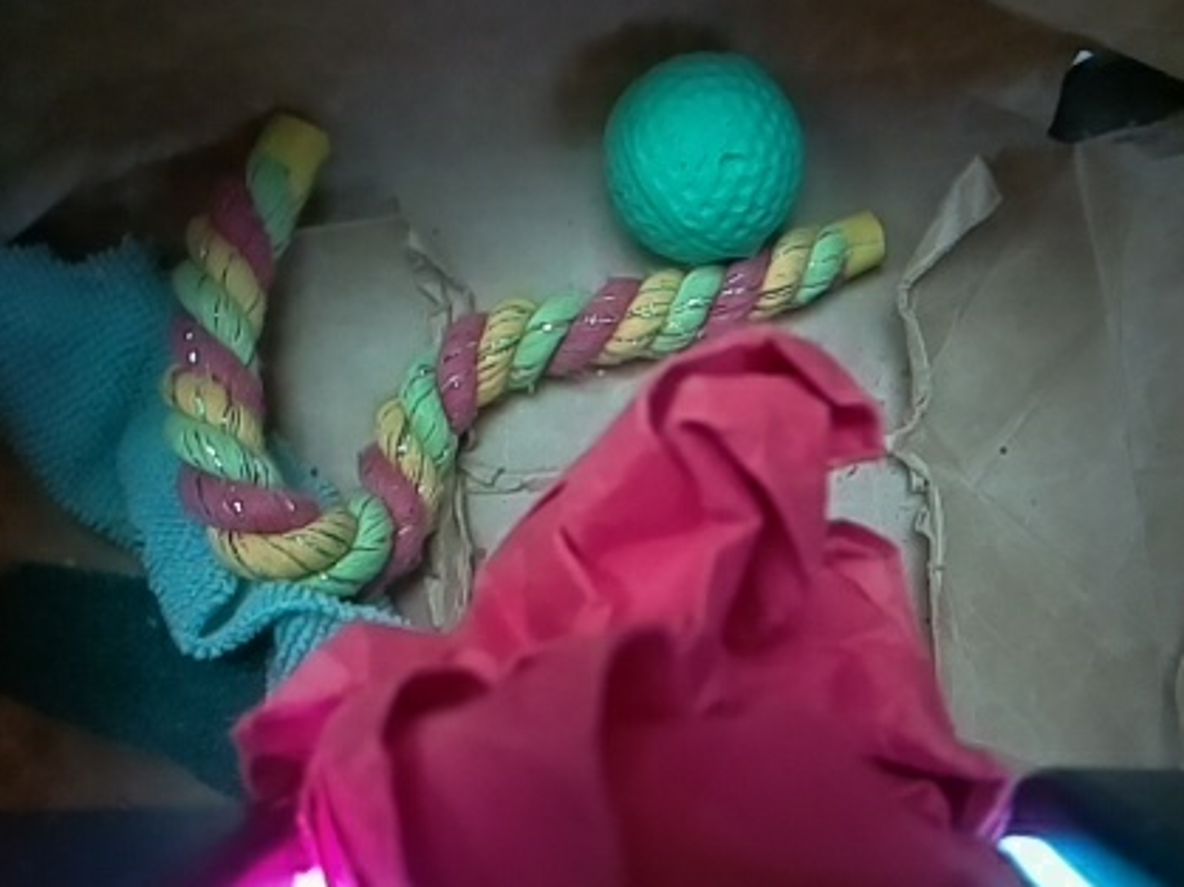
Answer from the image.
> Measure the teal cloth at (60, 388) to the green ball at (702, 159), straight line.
14.3 cm.
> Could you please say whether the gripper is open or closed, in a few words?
Open, with its jaws apart.
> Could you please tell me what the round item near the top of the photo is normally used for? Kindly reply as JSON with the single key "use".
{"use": "playing, such as throwing, bouncing or fetching"}
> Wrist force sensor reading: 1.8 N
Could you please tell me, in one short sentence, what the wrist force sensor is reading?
The wrist force sensor is reading 1.8 N.
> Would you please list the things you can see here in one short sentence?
I can see a green ball, a multicoloured twisted rope, a blue cloth, and crumpled pink paper on brown paper.
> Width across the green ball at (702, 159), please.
4.2 cm.
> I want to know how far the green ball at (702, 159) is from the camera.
18.7 cm.
